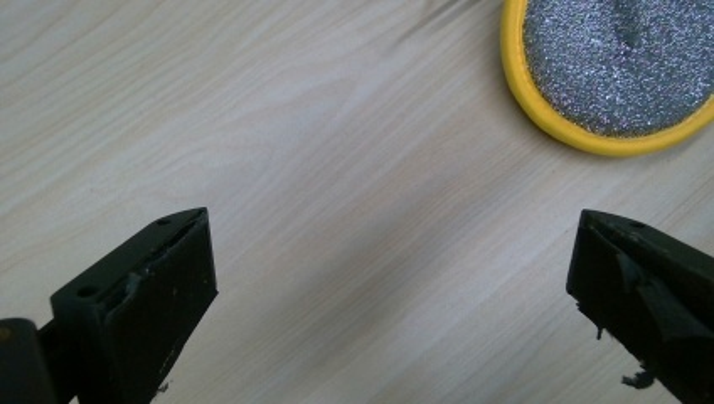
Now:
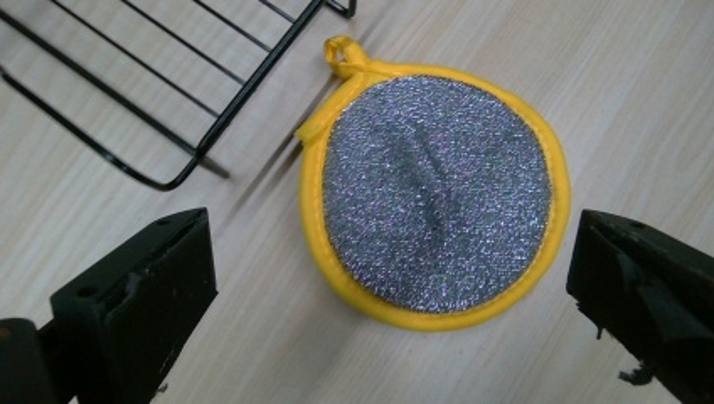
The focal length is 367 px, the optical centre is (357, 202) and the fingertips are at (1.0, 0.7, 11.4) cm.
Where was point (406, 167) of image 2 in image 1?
out of view
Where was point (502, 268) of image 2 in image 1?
[676, 97]
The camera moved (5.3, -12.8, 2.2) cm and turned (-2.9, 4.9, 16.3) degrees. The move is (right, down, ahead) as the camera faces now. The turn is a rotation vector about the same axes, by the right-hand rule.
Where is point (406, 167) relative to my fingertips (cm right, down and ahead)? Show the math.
Match in image 1: out of view, so can't triangulate
Depth ≈ 15.9 cm
Right of the camera = (x − centre x) × depth ÷ focal length = (406 − 357) × 15.9 ÷ 367 = 2.1 cm
Down from the camera = (y − centre y) × depth ÷ focal length = (167 − 202) × 15.9 ÷ 367 = -1.5 cm
From the fingertips = (right, down, depth) − fingertips = (2.1, -1.5, 15.9) − (1.0, 0.7, 11.4) = (1.1, -2.2, 4.5) cm
Would the fingertips close on that exact spot? no
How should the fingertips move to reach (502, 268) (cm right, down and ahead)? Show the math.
Match in image 1: (676, 97)
Lens distortion: small
Corrected for the turn = (676, 97) rotated by (2.9, -4.9, -16.3) degrees = (589, 6)
Parallax in y = 6 − 268 = -262 px
Pixels from centre = 6 − 202 = -196 px
Depth = (focal length × move down − pixels from centre × move ahead) ÷ parallax = (367 × (-12.8) − (-196) × 2.2) ÷ (-262) = (-4697.6 − (-431.2)) ÷ (-262) = -4266.4 ÷ (-262) = 16.3 cm
Right of the camera = (x − centre x) × depth ÷ focal length = (502 − 357) × 16.3 ÷ 367 = 6.4 cm
Down from the camera = (y − centre y) × depth ÷ focal length = (268 − 202) × 16.3 ÷ 367 = 2.9 cm
From the fingertips = (right, down, depth) − fingertips = (6.4, 2.9, 16.3) − (1.0, 0.7, 11.4) = (5.4, 2.2, 4.9) cm
Would the fingertips close on that exact spot? no
